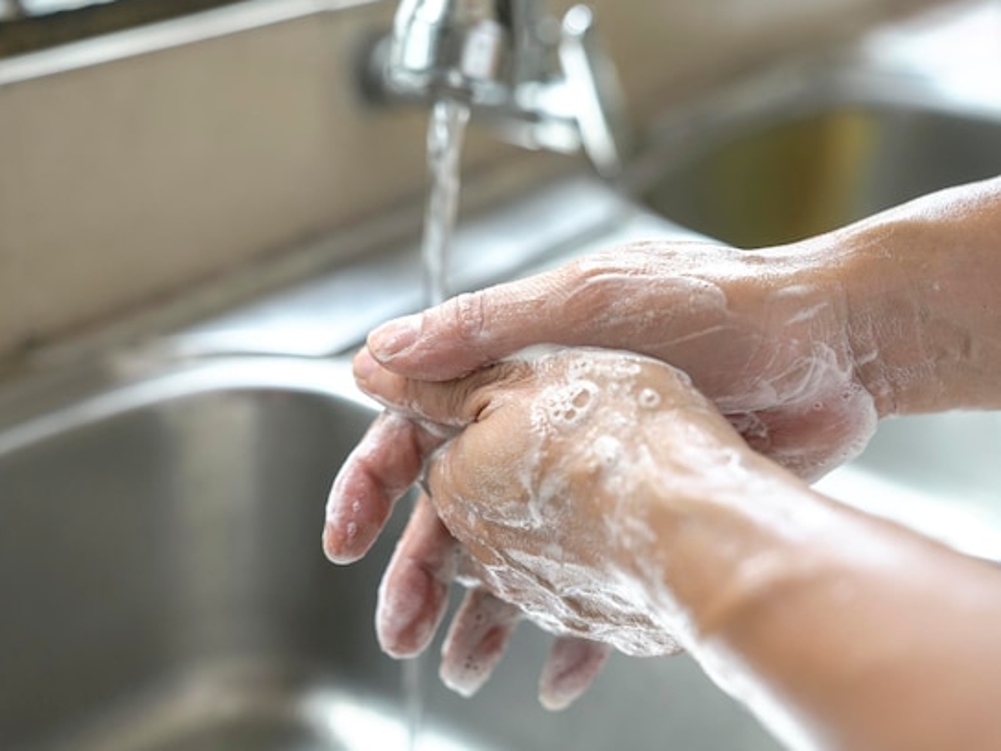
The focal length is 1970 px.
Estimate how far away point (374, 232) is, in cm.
83.0
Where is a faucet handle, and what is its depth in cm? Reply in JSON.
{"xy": [593, 91], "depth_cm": 78.3}
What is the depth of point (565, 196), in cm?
88.4
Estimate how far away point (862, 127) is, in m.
1.05
